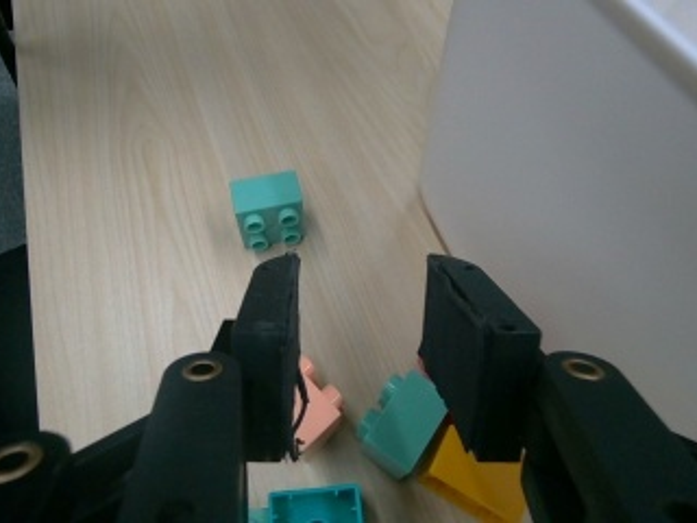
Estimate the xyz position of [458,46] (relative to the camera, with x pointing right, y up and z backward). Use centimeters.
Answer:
(3.7, 7.3, -16.2)

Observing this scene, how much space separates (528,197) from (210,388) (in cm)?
12.1

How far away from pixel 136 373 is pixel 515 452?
17.5 cm

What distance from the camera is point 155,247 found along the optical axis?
0.773 feet

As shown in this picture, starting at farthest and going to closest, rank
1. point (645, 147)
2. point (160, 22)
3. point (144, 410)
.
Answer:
point (160, 22) > point (144, 410) > point (645, 147)

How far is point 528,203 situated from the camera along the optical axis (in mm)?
152

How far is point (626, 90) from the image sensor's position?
4.00 inches

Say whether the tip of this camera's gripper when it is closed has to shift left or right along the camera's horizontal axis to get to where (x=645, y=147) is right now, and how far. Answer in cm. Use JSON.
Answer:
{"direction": "right", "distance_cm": 6.0}

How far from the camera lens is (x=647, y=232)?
0.110 metres

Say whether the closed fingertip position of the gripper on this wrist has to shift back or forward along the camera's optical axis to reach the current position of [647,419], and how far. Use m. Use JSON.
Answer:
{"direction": "back", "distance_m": 0.054}

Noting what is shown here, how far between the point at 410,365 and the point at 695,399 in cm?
11.7

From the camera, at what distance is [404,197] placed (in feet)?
0.841

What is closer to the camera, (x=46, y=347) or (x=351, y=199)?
(x=46, y=347)

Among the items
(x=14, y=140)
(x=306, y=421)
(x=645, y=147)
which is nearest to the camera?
(x=645, y=147)

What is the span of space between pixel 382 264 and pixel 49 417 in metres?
0.163

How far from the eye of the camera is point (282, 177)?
0.724 feet

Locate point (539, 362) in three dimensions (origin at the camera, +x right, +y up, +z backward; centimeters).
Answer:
(2.8, -1.5, -7.2)

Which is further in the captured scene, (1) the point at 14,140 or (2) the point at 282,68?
(1) the point at 14,140

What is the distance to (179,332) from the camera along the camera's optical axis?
214mm

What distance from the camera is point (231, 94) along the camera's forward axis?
0.292 metres

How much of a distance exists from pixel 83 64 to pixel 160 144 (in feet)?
0.316

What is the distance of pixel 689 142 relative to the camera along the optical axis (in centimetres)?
9.2

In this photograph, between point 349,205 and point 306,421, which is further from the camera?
point 349,205

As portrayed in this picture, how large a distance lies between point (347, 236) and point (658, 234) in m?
0.152

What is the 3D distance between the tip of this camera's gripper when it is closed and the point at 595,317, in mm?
72

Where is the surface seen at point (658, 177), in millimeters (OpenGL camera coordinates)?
(64, 17, -102)

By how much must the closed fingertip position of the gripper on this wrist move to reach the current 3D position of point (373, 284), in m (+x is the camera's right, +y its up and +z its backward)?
(0.009, -0.005, -0.117)
